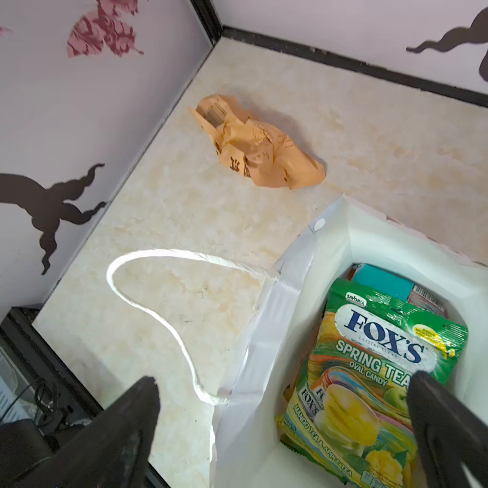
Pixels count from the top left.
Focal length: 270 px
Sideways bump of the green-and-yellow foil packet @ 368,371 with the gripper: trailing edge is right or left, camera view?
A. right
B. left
B
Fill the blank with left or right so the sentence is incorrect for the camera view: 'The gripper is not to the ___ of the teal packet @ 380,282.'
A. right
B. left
B
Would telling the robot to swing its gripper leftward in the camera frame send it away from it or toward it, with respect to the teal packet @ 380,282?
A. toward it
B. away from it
B
